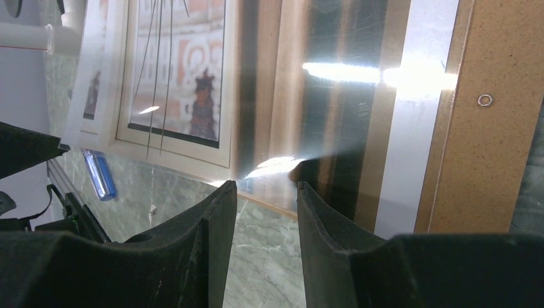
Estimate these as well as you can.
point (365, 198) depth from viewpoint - 130 mm
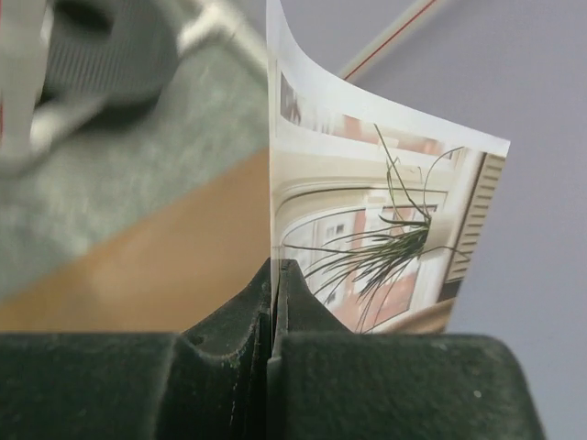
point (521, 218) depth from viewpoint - 502 mm
